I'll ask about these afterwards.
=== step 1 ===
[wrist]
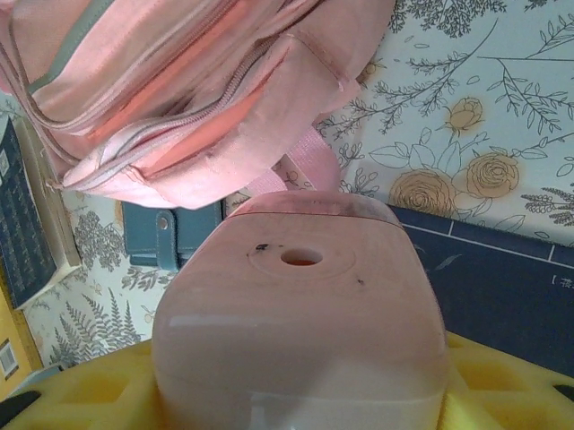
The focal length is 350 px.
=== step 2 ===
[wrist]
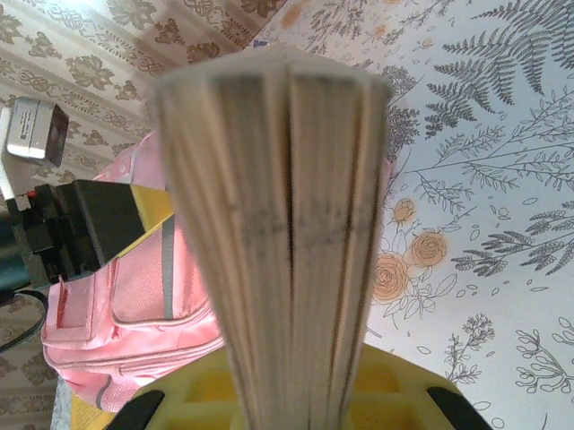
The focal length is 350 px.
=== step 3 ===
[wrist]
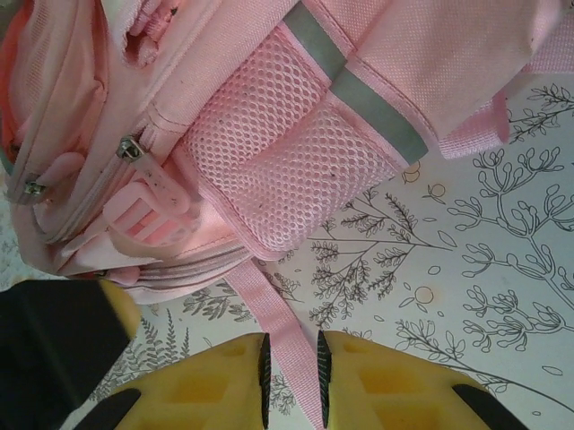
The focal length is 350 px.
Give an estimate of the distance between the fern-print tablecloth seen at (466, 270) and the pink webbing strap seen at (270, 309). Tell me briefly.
121 mm or so.

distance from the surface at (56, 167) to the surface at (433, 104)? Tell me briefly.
It's about 179 mm.

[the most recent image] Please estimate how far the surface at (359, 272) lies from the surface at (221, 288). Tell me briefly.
approx 108 mm

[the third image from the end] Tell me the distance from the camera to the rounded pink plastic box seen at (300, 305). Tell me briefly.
About 56 mm from the camera.

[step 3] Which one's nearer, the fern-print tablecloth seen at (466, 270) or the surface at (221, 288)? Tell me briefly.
The fern-print tablecloth seen at (466, 270) is closer.

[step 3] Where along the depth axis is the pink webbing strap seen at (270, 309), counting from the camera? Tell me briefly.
I'd say 230 mm.

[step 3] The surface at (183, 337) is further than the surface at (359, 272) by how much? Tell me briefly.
72 mm more distance.

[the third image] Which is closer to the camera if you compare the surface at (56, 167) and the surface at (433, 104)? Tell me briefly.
The surface at (433, 104) is the nearer one.

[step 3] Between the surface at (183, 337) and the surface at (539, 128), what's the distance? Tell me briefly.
My estimate is 267 mm.

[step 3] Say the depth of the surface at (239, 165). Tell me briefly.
146 mm or so.

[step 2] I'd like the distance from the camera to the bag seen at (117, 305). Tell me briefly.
Approximately 339 mm.

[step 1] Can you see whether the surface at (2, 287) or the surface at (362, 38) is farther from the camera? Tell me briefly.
The surface at (2, 287) is farther.

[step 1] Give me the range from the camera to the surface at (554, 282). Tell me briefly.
Roughly 178 mm.

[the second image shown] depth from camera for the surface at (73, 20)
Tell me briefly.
Looks like 520 mm.

